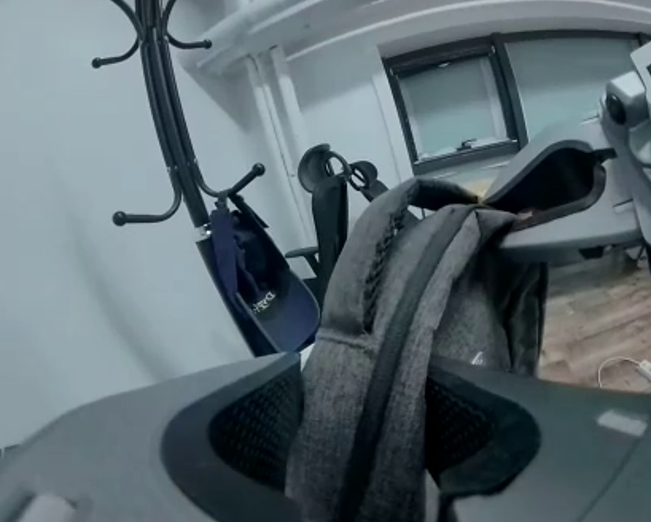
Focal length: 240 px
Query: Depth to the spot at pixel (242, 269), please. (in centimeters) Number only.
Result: 41.2
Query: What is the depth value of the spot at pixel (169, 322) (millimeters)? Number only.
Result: 1026
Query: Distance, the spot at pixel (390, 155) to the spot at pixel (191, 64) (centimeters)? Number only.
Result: 150.7
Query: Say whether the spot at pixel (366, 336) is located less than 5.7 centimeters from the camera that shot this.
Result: no
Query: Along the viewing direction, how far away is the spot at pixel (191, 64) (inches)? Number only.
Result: 46.9
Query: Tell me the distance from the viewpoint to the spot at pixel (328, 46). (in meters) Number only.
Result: 1.339
